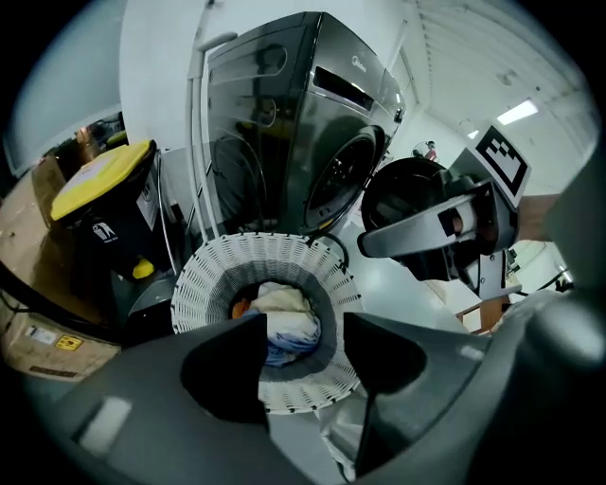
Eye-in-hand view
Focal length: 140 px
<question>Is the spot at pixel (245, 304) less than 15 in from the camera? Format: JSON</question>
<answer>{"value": false}</answer>
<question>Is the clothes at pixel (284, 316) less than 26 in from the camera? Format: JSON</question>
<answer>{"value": true}</answer>
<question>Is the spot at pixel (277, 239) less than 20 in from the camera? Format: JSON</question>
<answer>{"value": true}</answer>
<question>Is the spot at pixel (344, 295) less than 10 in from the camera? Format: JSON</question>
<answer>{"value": false}</answer>
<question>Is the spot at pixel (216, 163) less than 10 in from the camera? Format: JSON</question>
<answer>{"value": false}</answer>
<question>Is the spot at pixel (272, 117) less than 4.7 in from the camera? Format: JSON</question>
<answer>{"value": false}</answer>
